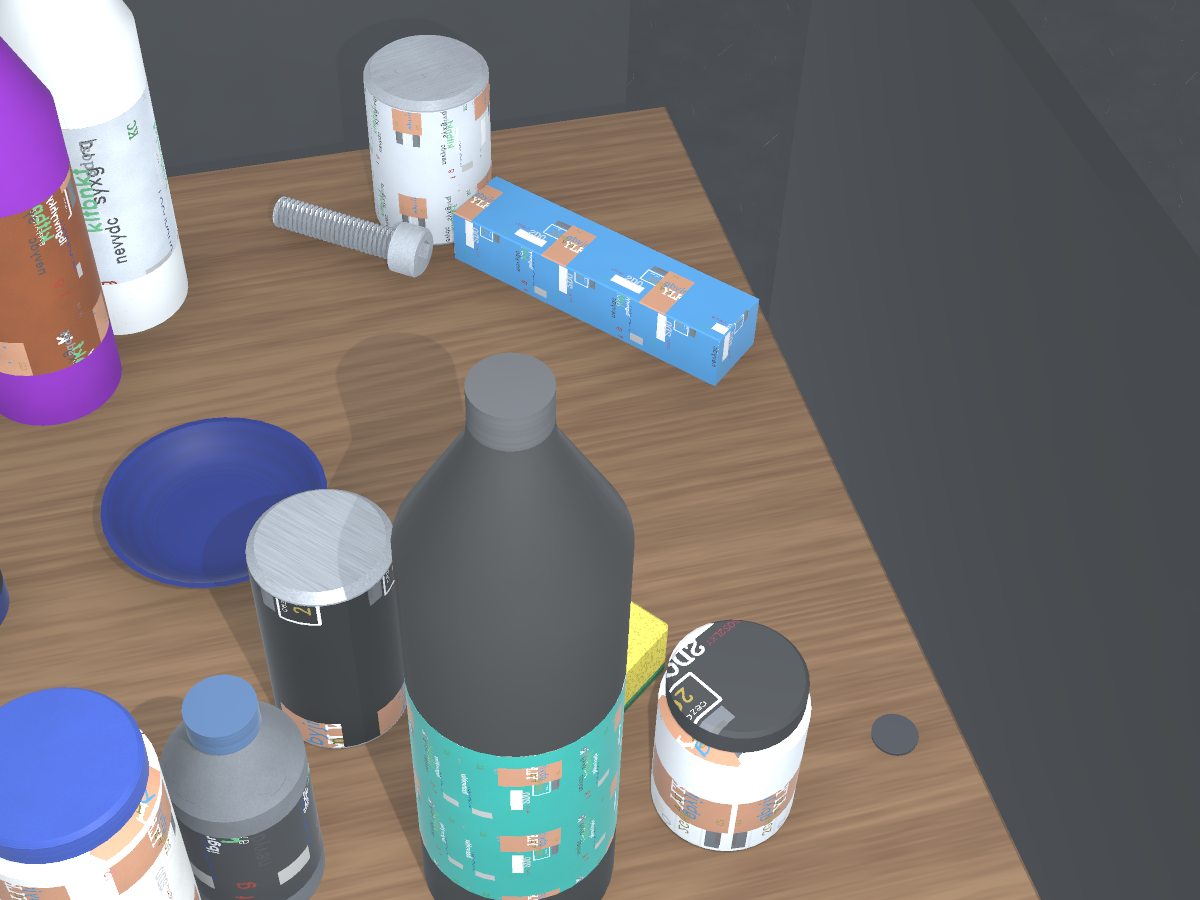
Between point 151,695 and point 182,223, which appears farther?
point 182,223

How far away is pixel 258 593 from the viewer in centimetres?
75.4

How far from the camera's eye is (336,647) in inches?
30.09

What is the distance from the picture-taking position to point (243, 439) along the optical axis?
3.091ft

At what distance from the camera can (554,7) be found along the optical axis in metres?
1.247

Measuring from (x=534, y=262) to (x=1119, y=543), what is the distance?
0.374 metres

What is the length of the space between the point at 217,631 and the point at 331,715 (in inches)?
4.07

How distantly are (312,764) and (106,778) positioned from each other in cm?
18.9

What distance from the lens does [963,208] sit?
3.220 ft

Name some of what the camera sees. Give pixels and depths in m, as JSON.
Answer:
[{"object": "box", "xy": [606, 279], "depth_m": 1.002}, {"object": "bolt", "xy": [359, 234], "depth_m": 1.047}]

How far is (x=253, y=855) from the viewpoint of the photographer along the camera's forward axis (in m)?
0.722

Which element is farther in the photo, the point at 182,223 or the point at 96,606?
the point at 182,223

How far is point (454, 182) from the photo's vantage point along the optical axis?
1.037m

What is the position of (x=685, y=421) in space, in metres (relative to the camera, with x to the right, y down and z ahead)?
(0.049, -0.016, 0.980)

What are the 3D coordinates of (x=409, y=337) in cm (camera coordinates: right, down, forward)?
(-11.3, -6.7, 101.9)

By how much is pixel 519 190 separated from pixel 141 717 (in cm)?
40.1

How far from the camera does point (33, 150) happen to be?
33.17 inches

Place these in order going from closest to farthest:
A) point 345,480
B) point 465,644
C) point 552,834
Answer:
point 465,644 < point 552,834 < point 345,480
